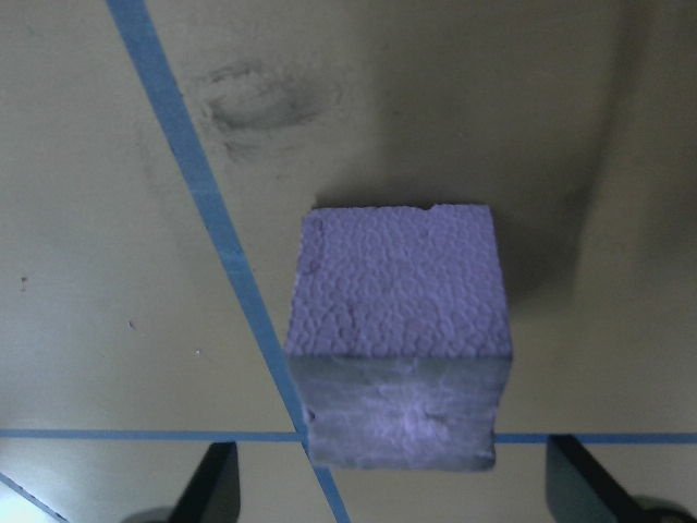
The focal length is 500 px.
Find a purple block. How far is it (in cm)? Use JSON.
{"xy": [396, 338], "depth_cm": 12.6}
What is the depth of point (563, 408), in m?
0.236
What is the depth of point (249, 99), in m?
0.143
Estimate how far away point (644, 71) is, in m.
0.128
